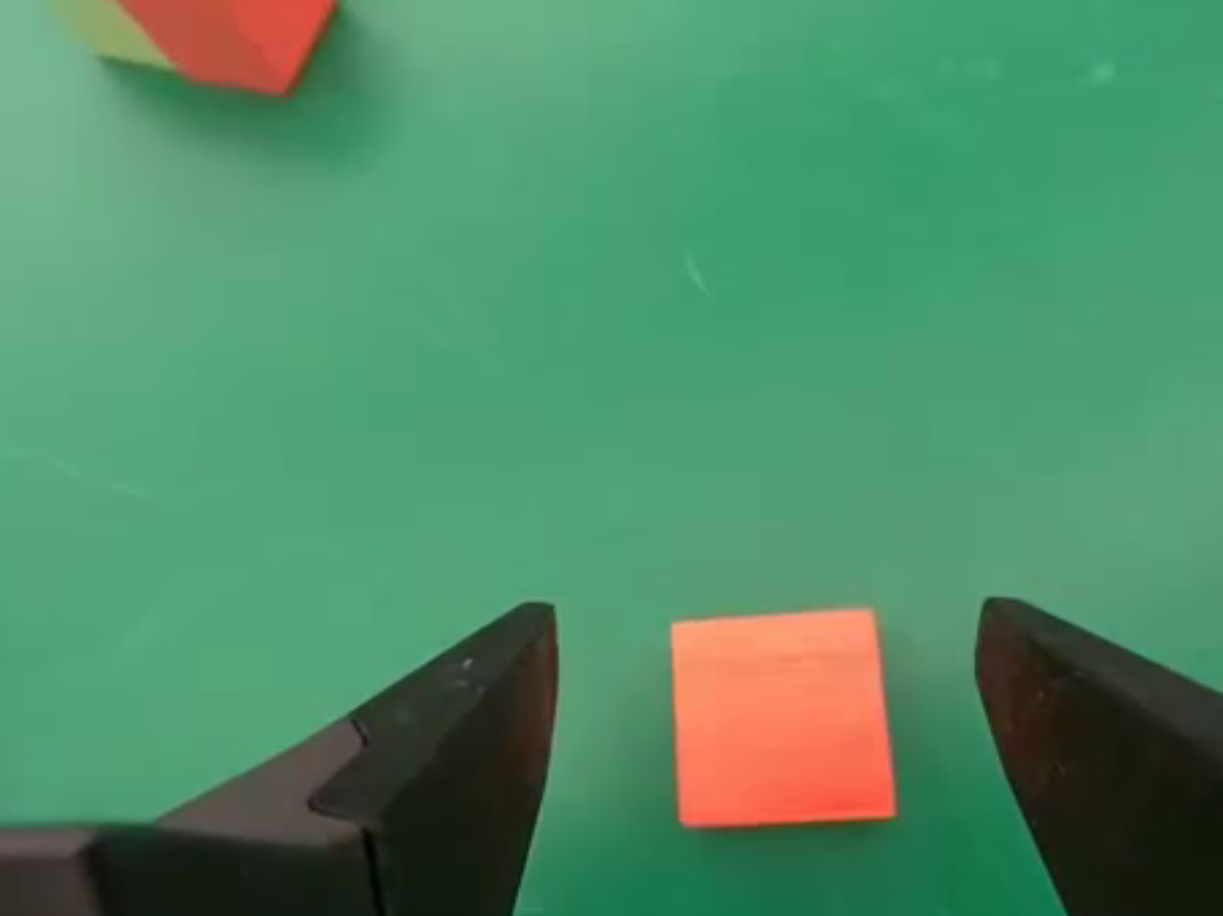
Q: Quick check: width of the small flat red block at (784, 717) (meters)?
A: approximately 0.030 m
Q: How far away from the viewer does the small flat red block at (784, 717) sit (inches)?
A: approximately 5.0 in
